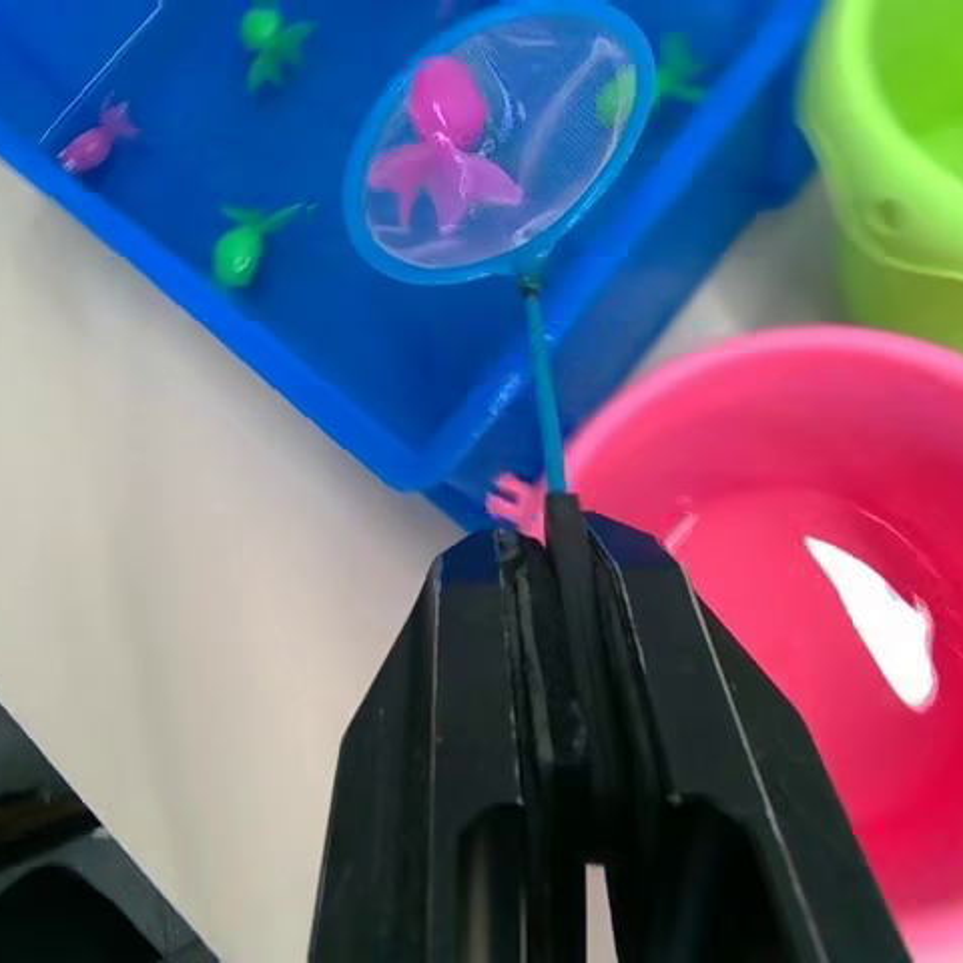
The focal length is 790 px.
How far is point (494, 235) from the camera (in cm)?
17.7
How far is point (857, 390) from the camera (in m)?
0.170
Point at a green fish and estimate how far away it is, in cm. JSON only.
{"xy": [269, 35], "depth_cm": 34.2}
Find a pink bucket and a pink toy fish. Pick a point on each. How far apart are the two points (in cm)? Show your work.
Pink bucket: at (907, 532), depth: about 20.3 cm
Pink toy fish: at (462, 181), depth: about 18.0 cm
Gap in the image plane: about 14.1 cm
Depth gap = 20.3 - 18.0 = 2.3 cm
Total distance = sqrt(gap in the image plane^2 + depth gap^2) = sqrt(14.1^2 + 2.3^2) = 14.3 cm
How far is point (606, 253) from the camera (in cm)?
18.5
